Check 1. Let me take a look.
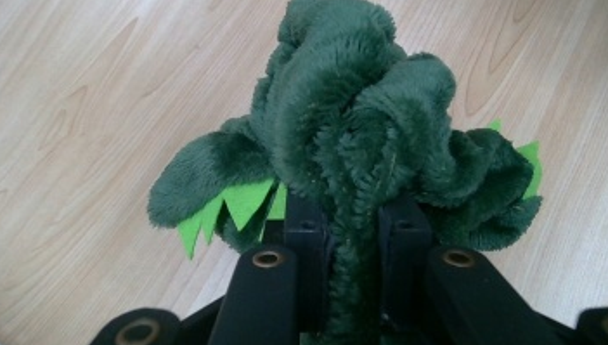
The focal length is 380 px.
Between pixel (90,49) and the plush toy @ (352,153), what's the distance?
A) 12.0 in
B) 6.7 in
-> A)
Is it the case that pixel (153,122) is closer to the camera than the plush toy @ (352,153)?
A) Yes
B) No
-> B)
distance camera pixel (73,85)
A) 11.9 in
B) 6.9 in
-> A)
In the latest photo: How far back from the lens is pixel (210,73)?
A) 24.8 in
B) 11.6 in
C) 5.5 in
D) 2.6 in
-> B)
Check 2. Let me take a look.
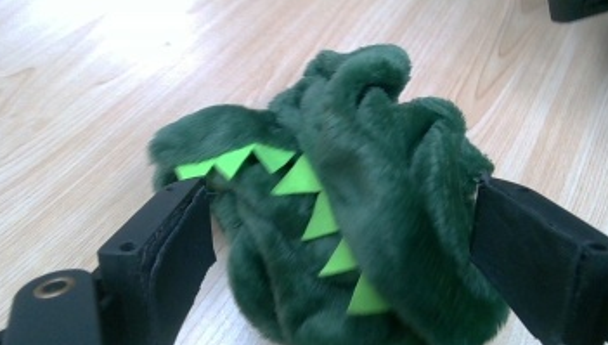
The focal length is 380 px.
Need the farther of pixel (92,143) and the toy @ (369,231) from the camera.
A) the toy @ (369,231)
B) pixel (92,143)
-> B)
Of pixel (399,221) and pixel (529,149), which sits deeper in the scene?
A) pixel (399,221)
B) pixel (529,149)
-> B)
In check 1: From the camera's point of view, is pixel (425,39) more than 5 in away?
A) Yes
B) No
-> A)
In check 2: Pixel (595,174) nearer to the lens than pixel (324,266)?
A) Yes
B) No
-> B)
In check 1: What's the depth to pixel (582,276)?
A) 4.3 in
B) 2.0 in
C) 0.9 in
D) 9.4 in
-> D)
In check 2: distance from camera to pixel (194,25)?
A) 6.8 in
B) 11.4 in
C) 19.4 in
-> B)
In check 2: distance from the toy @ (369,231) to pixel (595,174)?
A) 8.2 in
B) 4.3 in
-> A)
